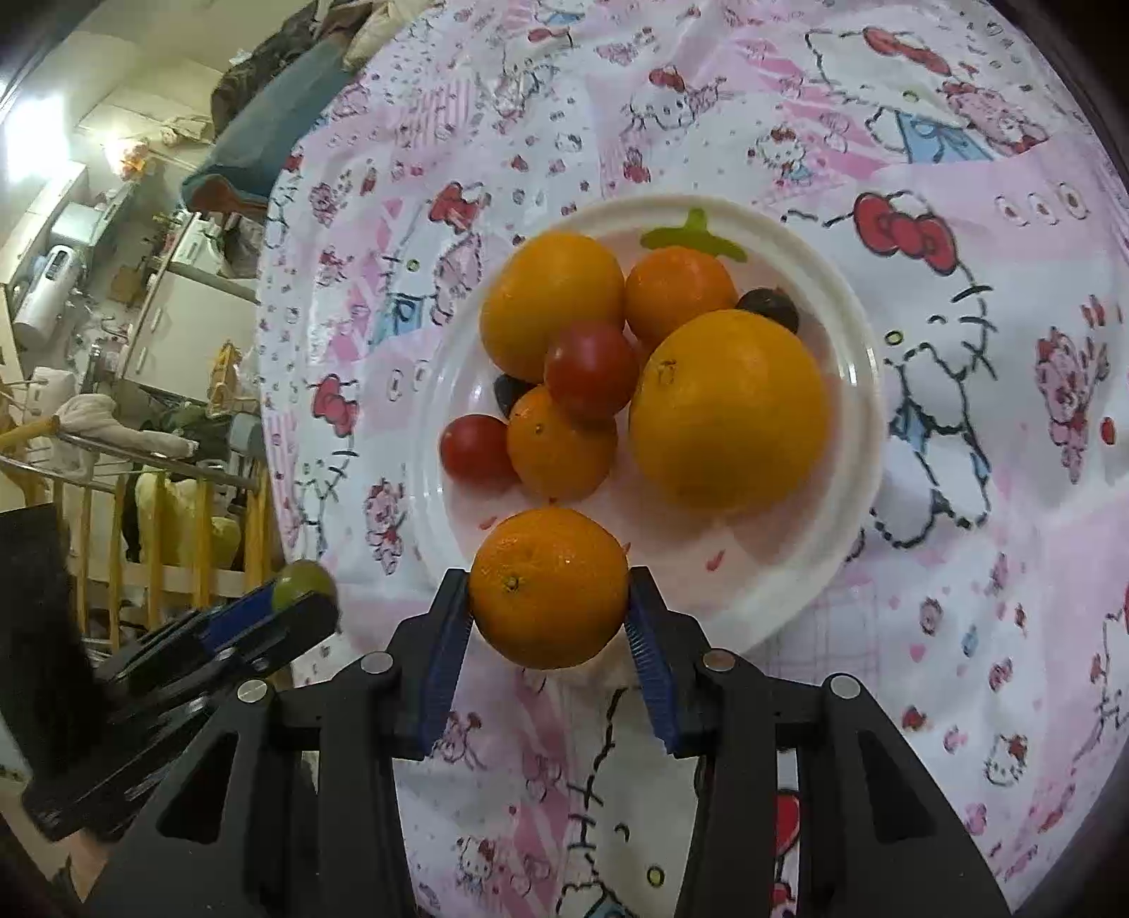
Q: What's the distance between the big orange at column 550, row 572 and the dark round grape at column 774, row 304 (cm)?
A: about 10.8 centimeters
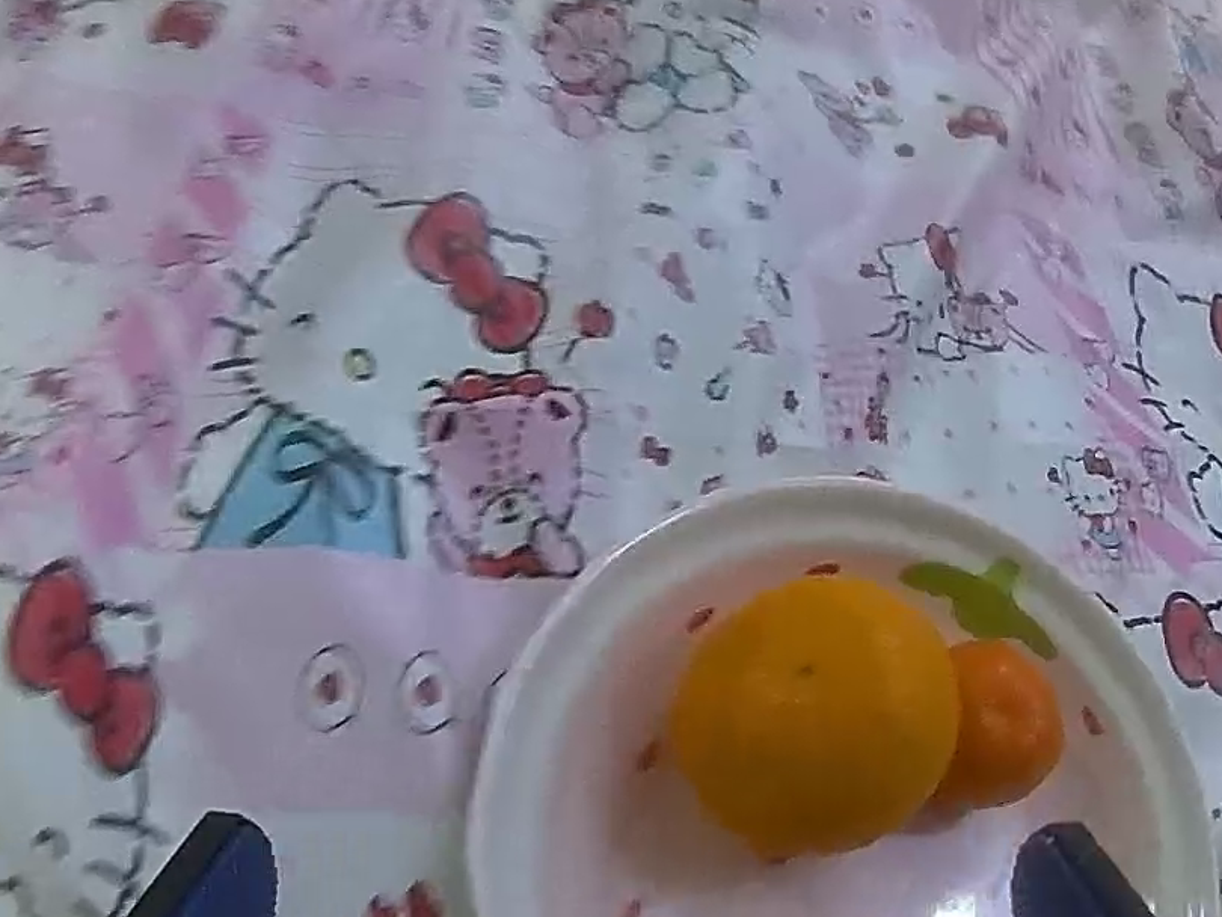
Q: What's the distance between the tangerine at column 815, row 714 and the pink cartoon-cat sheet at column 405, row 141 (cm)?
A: about 22.7 centimeters
